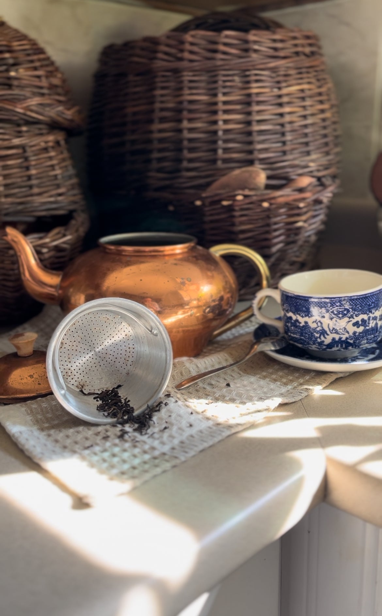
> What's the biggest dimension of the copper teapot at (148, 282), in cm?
21.3
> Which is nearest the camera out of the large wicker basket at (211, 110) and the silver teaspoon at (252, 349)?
silver teaspoon
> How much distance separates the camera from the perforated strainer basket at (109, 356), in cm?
70.4
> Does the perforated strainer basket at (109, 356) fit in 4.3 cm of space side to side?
No
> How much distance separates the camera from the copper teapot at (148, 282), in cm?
72.0
